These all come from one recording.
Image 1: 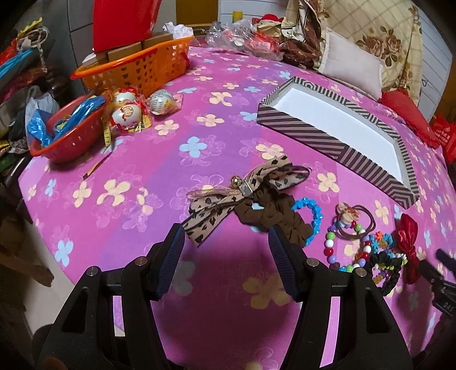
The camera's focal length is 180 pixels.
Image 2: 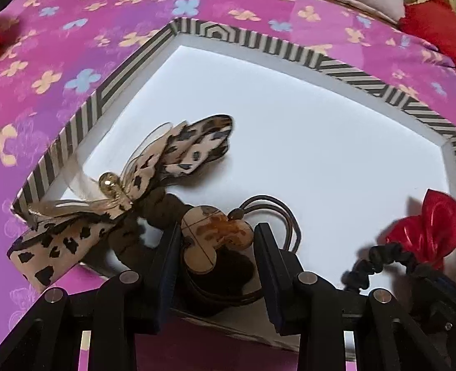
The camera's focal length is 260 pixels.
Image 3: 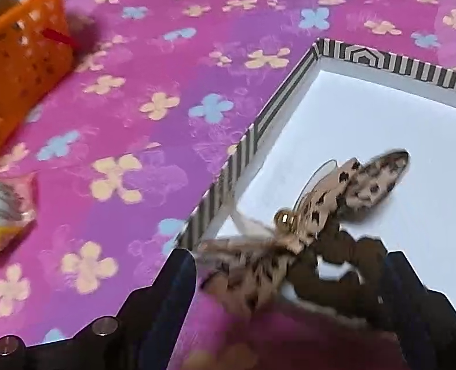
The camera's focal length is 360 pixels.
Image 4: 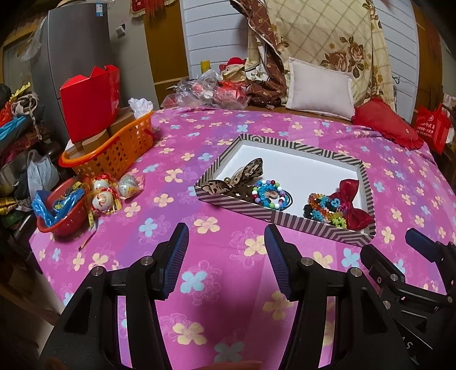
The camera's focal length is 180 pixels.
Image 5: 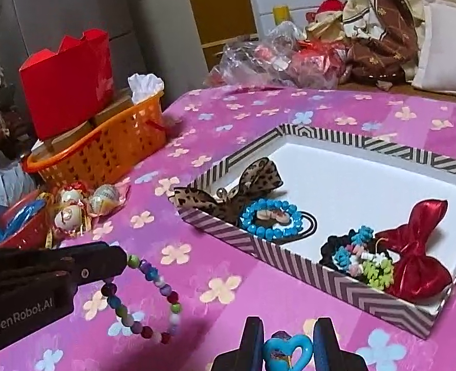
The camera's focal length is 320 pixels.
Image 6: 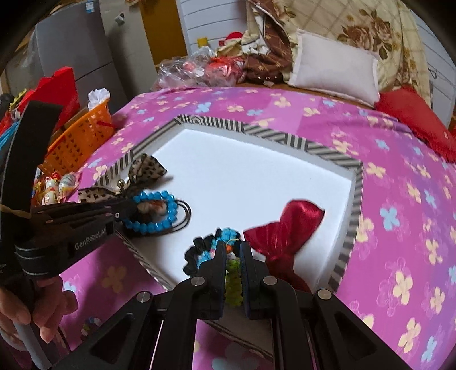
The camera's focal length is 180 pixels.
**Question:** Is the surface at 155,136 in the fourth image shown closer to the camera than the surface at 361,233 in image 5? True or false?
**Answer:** False.

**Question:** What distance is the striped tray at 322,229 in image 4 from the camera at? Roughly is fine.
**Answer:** Approximately 23 cm.

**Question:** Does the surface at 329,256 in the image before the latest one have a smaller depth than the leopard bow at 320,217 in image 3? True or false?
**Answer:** False.

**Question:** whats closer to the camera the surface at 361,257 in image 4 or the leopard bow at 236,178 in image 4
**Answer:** The surface at 361,257 in image 4.

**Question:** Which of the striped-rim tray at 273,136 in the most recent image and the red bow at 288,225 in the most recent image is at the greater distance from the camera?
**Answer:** The striped-rim tray.

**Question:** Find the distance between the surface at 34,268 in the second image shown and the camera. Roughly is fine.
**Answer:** Approximately 7 cm.

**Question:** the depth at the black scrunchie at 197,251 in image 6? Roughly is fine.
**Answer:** Approximately 16 cm.

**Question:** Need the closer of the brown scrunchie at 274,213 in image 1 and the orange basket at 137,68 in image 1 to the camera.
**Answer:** The brown scrunchie.

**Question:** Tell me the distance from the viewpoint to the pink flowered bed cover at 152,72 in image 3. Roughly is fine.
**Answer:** Approximately 37 cm.

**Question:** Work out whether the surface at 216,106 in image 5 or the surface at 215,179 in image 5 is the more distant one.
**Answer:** The surface at 216,106 in image 5.

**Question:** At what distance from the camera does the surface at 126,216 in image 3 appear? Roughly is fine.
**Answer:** Approximately 25 cm.

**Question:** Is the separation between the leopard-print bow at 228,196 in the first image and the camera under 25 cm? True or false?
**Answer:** True.

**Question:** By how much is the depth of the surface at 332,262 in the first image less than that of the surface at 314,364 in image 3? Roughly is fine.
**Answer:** 3 cm.

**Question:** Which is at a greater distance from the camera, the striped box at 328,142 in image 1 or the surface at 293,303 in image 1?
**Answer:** The striped box at 328,142 in image 1.

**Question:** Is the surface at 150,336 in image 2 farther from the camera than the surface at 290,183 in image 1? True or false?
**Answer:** False.

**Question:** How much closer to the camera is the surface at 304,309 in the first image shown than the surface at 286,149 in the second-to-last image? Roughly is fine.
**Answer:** 45 cm.

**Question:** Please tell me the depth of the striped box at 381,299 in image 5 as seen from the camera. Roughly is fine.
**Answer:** Approximately 20 cm.

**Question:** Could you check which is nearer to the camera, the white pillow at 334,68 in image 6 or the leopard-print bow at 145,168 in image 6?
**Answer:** The leopard-print bow.

